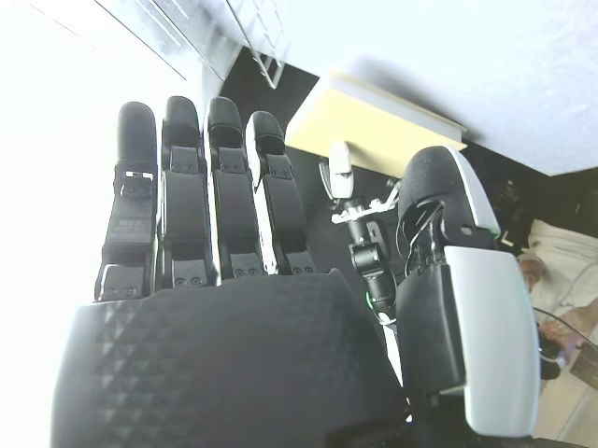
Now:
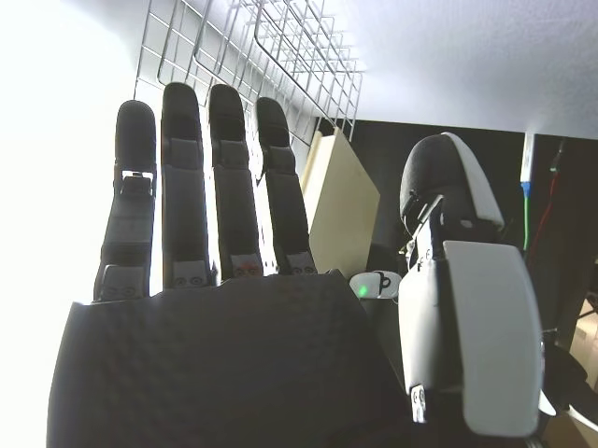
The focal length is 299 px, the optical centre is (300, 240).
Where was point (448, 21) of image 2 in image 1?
out of view
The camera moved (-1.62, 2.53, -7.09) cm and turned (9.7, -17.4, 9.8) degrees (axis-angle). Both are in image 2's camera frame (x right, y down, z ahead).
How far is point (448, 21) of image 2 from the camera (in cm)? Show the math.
In image 1: out of view, so can't triangulate
Depth ~ 30.2 cm
